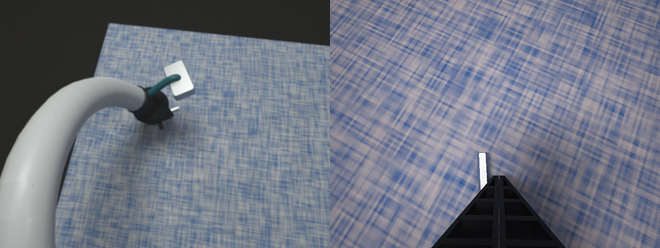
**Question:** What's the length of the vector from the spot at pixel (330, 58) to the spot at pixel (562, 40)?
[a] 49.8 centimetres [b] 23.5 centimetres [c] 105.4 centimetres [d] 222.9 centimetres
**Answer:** b

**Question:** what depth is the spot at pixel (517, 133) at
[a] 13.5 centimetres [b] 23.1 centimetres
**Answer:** a

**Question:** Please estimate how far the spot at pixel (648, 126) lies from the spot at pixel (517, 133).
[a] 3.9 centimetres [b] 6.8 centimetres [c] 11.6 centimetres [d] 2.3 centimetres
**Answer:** c

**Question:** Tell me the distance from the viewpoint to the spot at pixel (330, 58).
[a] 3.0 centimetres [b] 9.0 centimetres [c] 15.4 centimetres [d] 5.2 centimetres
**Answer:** c

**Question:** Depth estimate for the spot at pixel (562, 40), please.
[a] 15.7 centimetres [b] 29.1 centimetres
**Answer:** a

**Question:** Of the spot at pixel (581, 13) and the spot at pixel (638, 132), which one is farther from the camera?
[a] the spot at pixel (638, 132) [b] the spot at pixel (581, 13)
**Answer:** b

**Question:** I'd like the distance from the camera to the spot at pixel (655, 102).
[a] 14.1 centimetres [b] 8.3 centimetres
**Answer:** a

